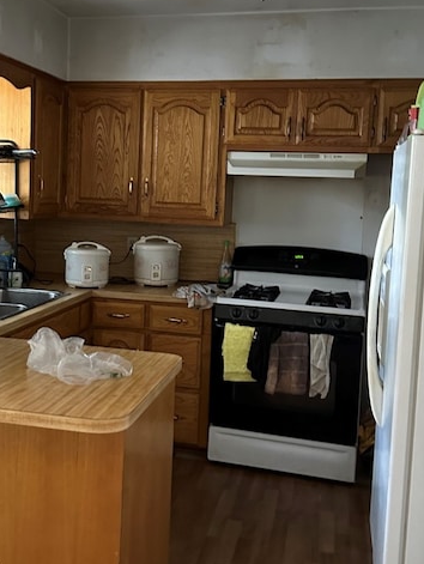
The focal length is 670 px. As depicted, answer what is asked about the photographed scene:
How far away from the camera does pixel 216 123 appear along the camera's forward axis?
3.81 meters

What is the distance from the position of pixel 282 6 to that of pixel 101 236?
1.79 m

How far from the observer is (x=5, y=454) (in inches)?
71.3

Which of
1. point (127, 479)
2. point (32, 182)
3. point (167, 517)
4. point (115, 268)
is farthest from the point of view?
point (115, 268)

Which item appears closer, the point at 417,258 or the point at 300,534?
the point at 417,258

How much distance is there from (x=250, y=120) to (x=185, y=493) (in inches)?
79.6

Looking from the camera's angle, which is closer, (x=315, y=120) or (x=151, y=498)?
(x=151, y=498)

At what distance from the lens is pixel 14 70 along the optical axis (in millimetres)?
3314

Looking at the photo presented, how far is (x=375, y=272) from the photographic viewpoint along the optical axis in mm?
2272

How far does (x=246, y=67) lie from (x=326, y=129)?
584 millimetres

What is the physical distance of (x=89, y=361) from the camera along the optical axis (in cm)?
201

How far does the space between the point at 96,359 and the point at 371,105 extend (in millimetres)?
2335

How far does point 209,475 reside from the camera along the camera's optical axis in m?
3.57

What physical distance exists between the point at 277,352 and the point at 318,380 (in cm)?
24

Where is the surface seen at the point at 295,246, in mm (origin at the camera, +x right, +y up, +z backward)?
(500, 223, -4131)

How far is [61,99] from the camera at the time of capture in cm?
394

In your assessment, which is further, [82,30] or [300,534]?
[82,30]

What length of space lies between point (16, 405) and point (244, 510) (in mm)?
1789

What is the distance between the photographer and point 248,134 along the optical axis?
3770 millimetres

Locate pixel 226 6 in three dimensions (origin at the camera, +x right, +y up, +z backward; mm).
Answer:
(83, 1525, -3646)

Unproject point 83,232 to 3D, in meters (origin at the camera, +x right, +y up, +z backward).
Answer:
(-0.85, 0.32, -4.34)

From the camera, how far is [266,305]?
354 centimetres

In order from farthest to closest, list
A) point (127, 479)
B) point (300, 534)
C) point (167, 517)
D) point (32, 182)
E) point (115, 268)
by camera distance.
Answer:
point (115, 268), point (32, 182), point (300, 534), point (167, 517), point (127, 479)
